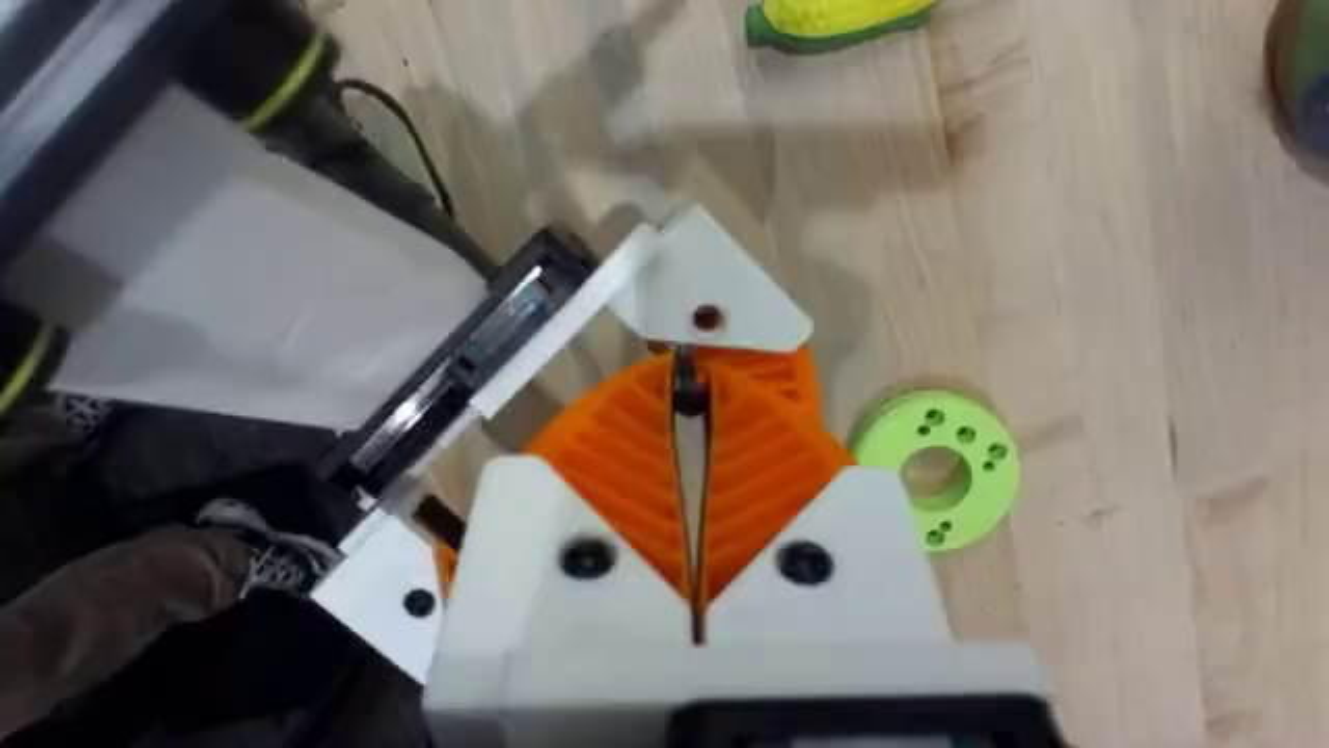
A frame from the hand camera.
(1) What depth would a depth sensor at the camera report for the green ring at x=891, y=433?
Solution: 15.6 inches.
